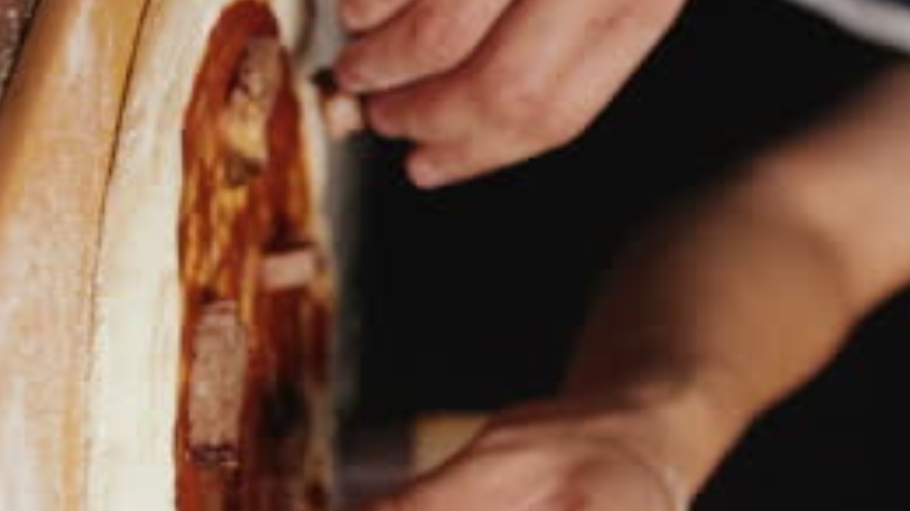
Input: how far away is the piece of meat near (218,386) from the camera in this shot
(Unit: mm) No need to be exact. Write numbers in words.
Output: five hundred sixty-eight millimetres
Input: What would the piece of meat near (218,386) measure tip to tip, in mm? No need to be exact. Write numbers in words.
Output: forty-two millimetres
